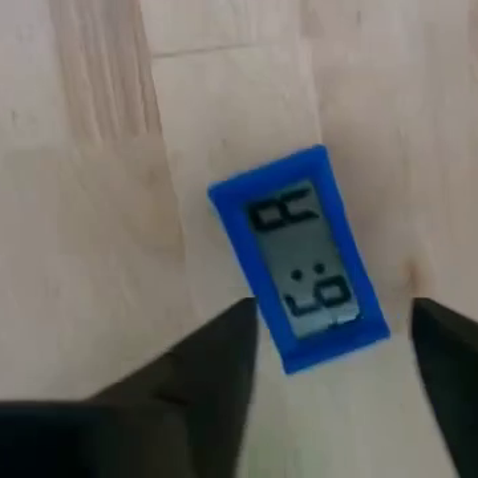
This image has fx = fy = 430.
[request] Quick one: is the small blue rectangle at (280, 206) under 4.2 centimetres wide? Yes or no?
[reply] yes
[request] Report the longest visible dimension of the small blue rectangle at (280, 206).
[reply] 5.8 centimetres
